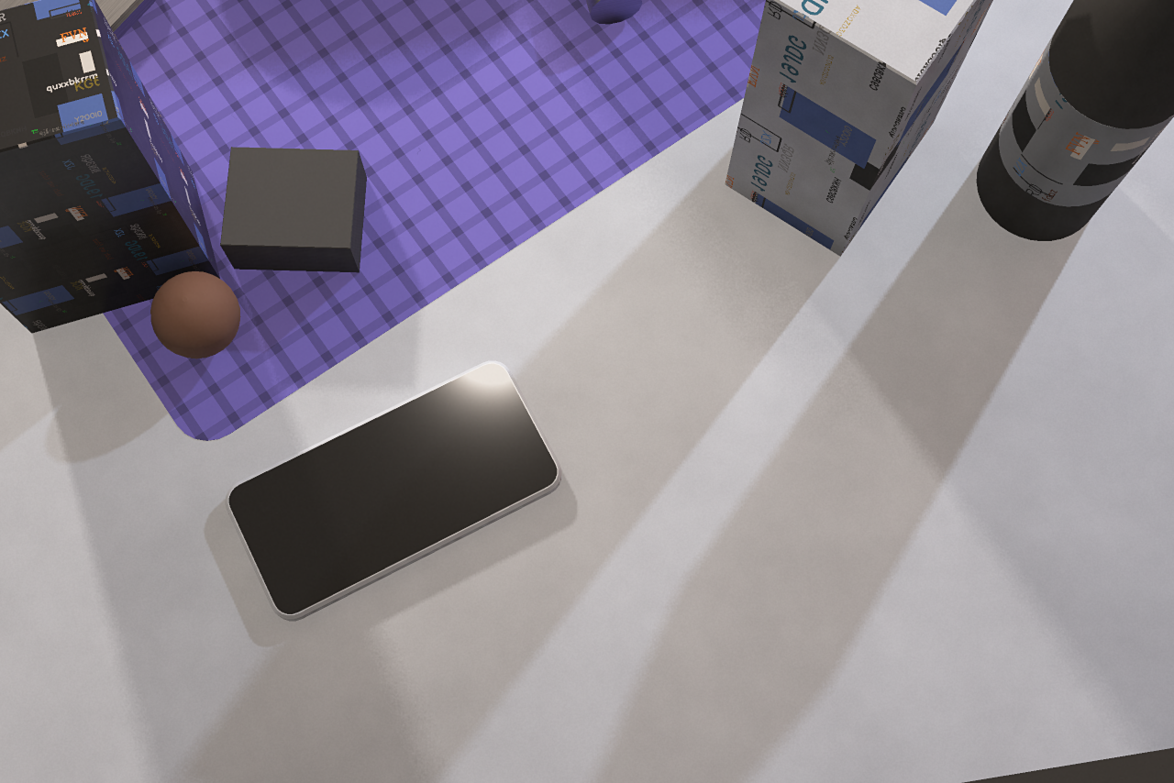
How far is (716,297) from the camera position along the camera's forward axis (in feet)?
2.282

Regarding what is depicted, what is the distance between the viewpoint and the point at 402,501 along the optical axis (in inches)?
25.84

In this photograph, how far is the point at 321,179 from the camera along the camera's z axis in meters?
0.680

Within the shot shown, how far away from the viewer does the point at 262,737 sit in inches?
24.93

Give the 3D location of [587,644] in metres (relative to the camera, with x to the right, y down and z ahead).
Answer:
(0.000, 0.111, 0.646)

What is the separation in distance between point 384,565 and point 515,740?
95 millimetres

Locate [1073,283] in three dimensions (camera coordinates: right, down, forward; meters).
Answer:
(0.232, -0.051, 0.699)

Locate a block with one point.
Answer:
[294,209]

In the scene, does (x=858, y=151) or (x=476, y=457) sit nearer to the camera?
(x=858, y=151)

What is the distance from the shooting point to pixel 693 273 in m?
0.699

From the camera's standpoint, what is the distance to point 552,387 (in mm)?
682

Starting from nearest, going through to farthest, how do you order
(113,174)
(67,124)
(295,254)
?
(67,124) → (113,174) → (295,254)

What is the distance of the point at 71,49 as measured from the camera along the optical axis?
0.551 metres

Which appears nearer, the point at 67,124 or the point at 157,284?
the point at 67,124

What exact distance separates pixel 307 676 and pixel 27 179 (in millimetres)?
239

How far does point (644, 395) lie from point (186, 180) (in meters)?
0.235

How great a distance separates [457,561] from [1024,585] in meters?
0.254

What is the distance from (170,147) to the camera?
2.158 feet
